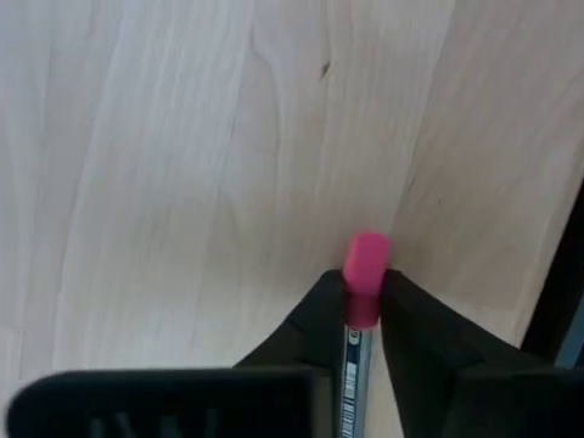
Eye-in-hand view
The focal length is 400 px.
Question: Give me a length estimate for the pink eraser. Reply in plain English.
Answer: Best guess, 2.4 centimeters.

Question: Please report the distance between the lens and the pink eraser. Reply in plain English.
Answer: It's 9.9 centimeters away.

